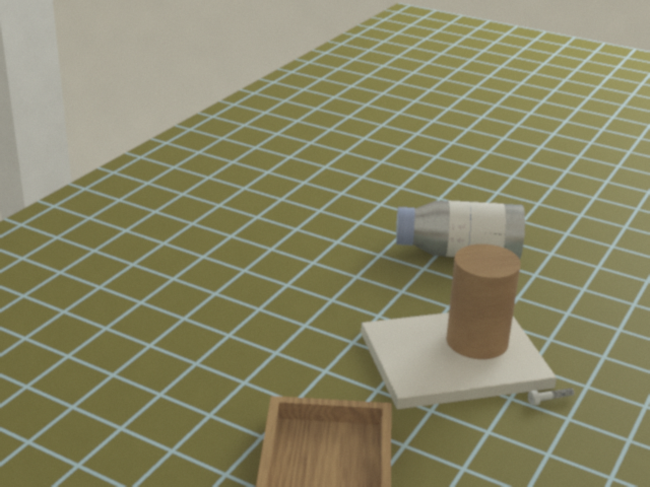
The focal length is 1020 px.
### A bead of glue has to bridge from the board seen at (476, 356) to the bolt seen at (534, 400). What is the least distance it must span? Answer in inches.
Approx. 0.3 inches

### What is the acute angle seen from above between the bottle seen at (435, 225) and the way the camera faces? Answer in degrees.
Approx. 88°

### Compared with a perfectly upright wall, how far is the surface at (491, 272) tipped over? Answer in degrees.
Approx. 89°

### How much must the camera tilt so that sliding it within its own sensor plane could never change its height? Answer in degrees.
Approx. 60°

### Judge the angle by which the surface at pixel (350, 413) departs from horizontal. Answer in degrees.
Approx. 90°

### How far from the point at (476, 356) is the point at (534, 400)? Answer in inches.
Approx. 2.0 inches

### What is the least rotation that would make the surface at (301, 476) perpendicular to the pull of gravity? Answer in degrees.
Approx. 0°

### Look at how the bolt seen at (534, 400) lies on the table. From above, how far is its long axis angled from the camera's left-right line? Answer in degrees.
Approx. 16°

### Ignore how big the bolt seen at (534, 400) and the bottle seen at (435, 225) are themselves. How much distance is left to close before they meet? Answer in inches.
Approx. 6.2 inches

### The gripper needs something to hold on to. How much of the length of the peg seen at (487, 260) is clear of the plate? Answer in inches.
Approx. 2.6 inches

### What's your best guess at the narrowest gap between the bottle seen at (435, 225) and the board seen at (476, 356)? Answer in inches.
Approx. 2.6 inches

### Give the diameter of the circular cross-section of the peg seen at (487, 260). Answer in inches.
Approx. 1.7 inches

